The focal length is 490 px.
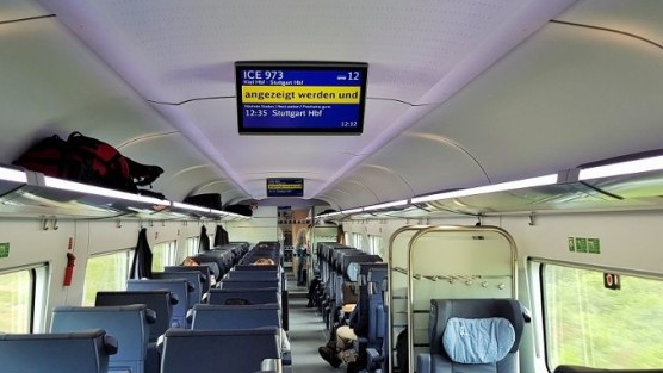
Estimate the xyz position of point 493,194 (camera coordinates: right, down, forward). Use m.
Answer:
(1.38, 0.08, 4.18)

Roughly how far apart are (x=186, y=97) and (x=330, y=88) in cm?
122

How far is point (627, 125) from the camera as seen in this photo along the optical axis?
3.06 meters

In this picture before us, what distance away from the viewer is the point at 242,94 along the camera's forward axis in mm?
3328

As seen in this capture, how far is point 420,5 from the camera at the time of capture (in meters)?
2.32

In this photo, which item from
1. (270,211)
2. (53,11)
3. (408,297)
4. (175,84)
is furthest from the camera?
(270,211)

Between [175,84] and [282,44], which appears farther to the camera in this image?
[175,84]

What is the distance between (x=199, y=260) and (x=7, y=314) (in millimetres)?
7226

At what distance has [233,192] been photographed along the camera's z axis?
52.2ft

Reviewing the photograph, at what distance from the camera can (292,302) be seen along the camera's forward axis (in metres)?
18.4

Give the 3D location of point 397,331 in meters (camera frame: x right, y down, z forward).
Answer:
(0.76, 1.67, 5.54)

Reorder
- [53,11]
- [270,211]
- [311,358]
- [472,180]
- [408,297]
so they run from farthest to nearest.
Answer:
[270,211]
[311,358]
[472,180]
[408,297]
[53,11]

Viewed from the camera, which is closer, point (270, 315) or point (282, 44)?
point (282, 44)

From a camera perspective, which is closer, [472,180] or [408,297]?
[408,297]

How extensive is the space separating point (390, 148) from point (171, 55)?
3.68 m

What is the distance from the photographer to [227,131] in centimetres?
542

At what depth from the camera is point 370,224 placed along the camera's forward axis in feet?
54.8

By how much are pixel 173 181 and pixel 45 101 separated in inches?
206

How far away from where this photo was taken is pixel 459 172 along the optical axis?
604cm

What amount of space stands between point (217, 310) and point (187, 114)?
218cm

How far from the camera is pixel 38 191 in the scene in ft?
10.1

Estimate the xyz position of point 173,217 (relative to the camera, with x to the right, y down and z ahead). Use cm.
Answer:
(-344, 69, 1079)

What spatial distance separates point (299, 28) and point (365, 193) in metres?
10.3
